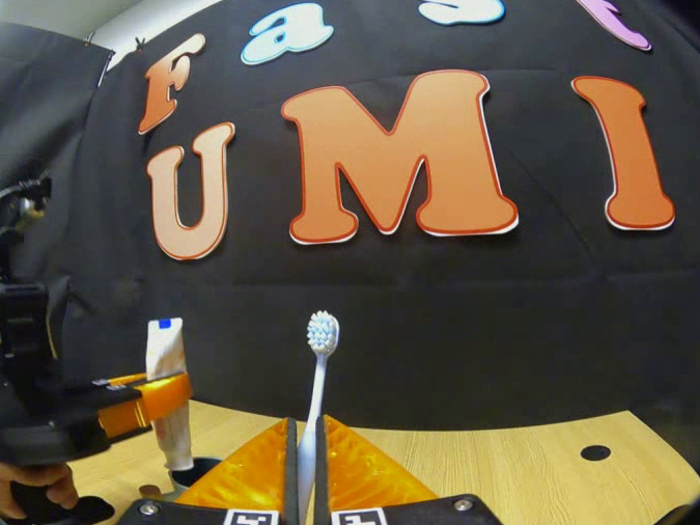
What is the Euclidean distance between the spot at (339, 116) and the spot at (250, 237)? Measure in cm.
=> about 29.2 cm
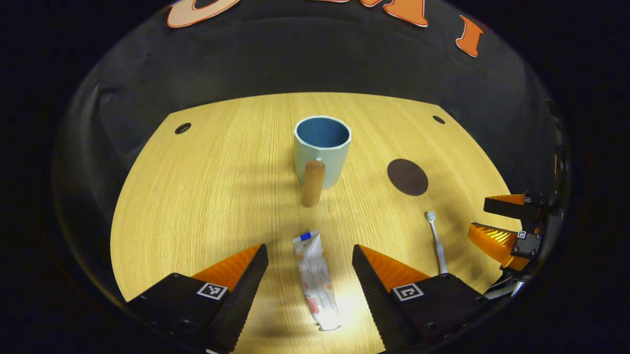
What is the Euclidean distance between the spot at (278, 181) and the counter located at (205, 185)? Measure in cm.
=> about 13.4 cm
